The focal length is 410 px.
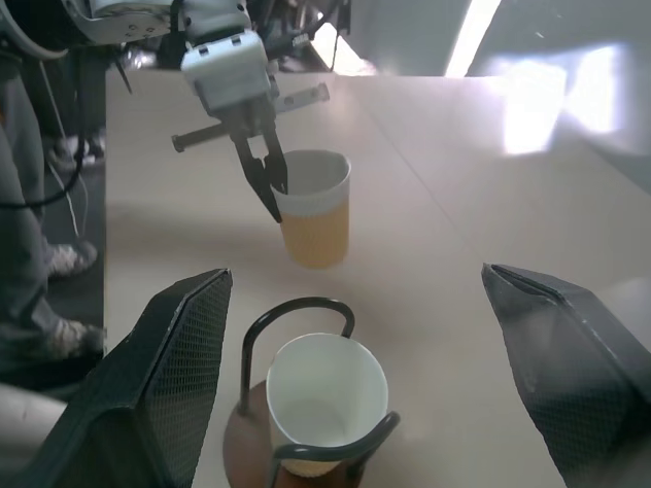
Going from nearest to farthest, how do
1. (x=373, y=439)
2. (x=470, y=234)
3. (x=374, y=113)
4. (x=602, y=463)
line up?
(x=602, y=463)
(x=373, y=439)
(x=470, y=234)
(x=374, y=113)

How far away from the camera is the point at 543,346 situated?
7.7 centimetres

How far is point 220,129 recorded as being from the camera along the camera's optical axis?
0.937ft

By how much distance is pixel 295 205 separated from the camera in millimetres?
298

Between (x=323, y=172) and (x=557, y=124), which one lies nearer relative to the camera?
(x=323, y=172)

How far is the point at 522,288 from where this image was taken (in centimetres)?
8.5

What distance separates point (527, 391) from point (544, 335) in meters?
0.014

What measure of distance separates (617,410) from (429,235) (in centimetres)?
43.7

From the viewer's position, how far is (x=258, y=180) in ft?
0.976

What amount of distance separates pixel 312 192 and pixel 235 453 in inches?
7.98

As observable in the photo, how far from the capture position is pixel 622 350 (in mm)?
63

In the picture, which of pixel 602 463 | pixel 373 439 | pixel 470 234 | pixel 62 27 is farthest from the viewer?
pixel 470 234

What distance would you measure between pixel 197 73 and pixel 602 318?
218 mm

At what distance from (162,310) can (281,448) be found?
148 mm

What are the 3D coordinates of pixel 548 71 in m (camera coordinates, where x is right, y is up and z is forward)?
(0.511, 0.396, 0.927)

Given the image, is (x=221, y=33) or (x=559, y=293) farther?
(x=221, y=33)

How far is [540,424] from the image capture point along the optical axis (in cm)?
7.8

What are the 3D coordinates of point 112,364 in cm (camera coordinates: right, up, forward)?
(-3.3, -1.9, 6.2)

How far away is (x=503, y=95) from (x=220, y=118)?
2.461 ft

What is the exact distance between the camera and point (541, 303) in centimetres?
7.7

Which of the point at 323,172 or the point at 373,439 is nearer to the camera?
the point at 373,439

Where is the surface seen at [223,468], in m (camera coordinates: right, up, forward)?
(-0.071, -0.156, 0.278)

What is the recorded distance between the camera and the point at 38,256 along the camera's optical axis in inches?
32.23
